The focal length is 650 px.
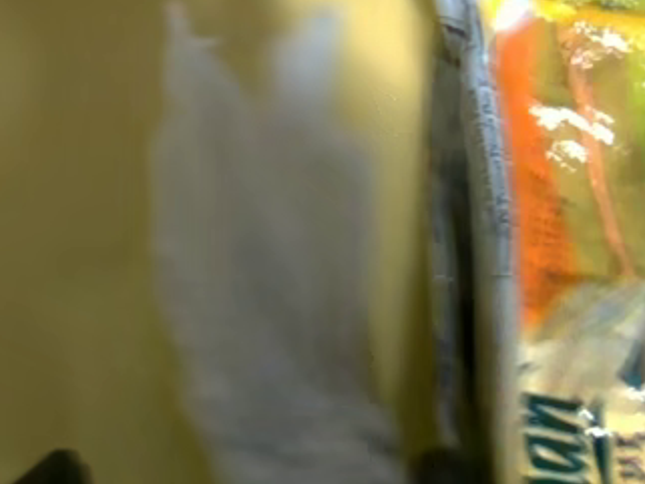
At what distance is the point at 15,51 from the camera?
100 mm

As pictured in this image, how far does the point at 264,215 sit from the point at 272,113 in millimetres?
20

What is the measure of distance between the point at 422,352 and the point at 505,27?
5.4 centimetres

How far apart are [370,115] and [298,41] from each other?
1.7cm

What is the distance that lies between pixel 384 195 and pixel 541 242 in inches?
1.00

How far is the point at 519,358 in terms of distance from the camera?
10.4 centimetres

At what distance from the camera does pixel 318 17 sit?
11.0cm

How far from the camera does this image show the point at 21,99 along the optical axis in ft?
0.329

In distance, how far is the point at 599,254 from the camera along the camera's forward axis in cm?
11.3

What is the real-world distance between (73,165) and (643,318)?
0.318ft

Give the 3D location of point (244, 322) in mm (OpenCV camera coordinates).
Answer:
(-12, 12, 98)

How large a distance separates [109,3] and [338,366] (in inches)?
2.74

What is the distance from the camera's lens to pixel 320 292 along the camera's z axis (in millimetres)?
101

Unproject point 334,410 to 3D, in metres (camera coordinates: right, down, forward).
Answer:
(0.002, 0.026, 0.099)

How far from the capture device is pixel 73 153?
0.102 metres

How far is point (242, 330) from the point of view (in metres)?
0.098

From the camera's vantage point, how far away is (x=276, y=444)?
0.319 feet

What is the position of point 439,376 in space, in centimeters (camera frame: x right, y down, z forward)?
(1.9, 2.2, 10.9)
